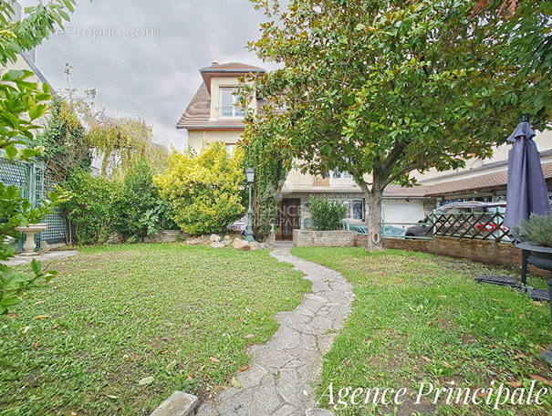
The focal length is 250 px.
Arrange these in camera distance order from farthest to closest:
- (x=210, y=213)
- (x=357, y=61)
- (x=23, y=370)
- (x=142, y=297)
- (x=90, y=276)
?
1. (x=210, y=213)
2. (x=357, y=61)
3. (x=90, y=276)
4. (x=142, y=297)
5. (x=23, y=370)

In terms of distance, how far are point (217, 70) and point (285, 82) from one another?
31.0 ft

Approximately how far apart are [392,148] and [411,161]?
70cm

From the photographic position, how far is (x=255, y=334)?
2.91 m

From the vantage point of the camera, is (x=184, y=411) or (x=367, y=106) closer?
(x=184, y=411)

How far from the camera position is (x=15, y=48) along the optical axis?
55.3 inches

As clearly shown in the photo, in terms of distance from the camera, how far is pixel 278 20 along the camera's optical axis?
23.7ft

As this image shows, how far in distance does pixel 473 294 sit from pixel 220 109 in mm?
14553

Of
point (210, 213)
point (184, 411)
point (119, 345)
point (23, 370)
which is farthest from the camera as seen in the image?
point (210, 213)

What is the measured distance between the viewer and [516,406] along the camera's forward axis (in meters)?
1.73

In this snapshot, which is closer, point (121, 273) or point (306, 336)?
point (306, 336)

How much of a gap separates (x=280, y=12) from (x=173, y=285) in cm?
788

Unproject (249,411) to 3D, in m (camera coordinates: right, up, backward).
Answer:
(-0.20, -1.52, -1.85)

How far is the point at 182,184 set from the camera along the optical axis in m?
9.84

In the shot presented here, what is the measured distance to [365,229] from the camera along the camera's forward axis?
12.3 meters

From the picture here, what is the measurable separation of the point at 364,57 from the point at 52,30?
5.98m

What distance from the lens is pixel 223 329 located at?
292 centimetres

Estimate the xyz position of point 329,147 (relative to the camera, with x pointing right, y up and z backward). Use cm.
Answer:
(141, 159, -646)

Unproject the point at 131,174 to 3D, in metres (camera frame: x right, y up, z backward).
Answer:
(-6.00, 1.38, -10.27)

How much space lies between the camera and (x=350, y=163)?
8.05 meters

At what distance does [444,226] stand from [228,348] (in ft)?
27.5

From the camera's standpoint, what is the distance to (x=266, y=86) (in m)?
6.72

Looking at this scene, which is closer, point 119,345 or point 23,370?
point 23,370
